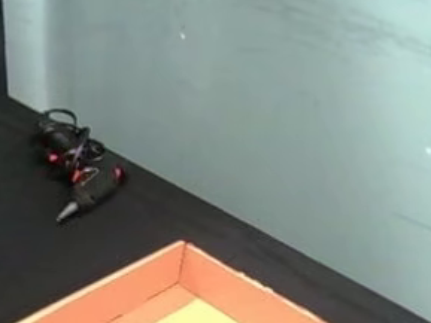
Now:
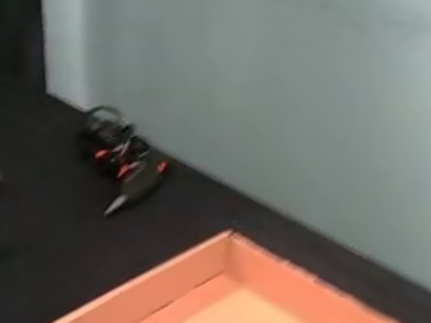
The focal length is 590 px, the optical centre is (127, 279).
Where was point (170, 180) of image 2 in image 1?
[127, 186]
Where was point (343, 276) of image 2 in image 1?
[304, 287]
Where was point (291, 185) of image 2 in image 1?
[255, 194]
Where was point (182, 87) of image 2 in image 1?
[145, 93]
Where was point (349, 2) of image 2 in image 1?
[312, 8]
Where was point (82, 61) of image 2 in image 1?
[45, 66]
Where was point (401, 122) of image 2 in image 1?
[365, 131]
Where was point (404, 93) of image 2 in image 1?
[367, 101]
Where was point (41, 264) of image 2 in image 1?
out of view
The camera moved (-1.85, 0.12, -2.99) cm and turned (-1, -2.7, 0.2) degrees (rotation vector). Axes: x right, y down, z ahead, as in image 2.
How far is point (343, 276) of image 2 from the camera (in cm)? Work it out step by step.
Same point in image 1: (304, 287)
Lens distortion: small
With the camera's turn undone = (304, 287) rotated by (1, 2.7, -0.2) degrees = (335, 276)
Disparity in x = 335 - 343 = -8 px, too small to triangulate
Estimated depth ~ 52.2 cm
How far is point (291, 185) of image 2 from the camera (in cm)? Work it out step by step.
Same point in image 1: (255, 194)
Lens distortion: small
With the camera's turn undone = (255, 194) rotated by (1, 2.7, -0.2) degrees = (285, 182)
Disparity in x = 285 - 291 = -6 px, too small to triangulate
Estimated depth ~ 91.5 cm
